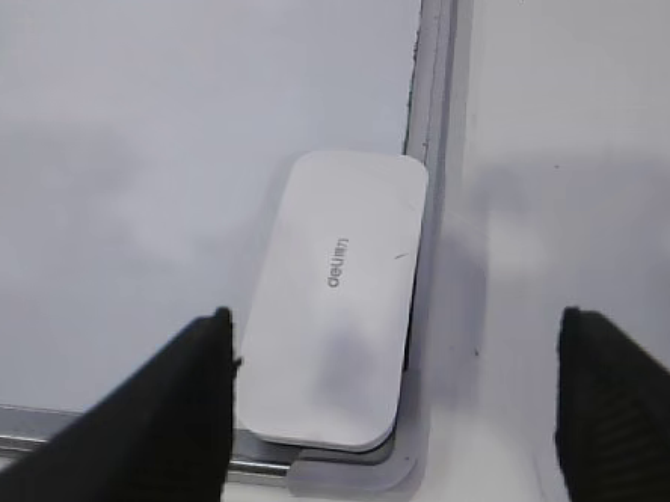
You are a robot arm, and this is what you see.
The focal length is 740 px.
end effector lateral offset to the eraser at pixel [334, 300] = 2.1 cm left
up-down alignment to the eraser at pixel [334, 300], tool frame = 7.9 cm down
